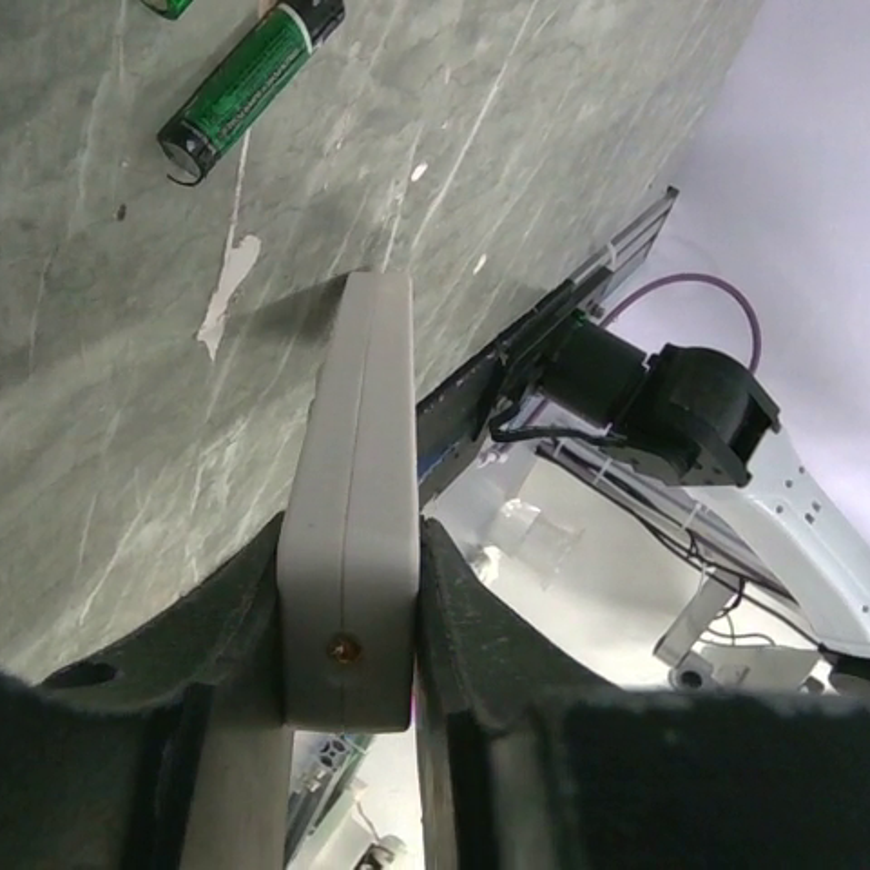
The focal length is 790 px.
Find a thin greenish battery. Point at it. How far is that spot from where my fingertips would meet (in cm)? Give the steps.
Where the fingertips would meet: at (361, 532), depth: about 14.9 cm
Thin greenish battery: at (249, 80), depth: about 13.7 cm
Ahead = object depth - fingertip depth = 13.7 - 14.9 = -1.2 cm
Right of the fingertips: about -1.9 cm
Down from the fingertips: about -8.1 cm
Distance = sqrt(ahead^2 + right^2 + down^2) = sqrt((-1.2)^2 + (-1.9)^2 + (-8.1)^2) = 8.4 cm
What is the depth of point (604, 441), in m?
0.53
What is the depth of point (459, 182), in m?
0.27
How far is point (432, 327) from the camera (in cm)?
33.0
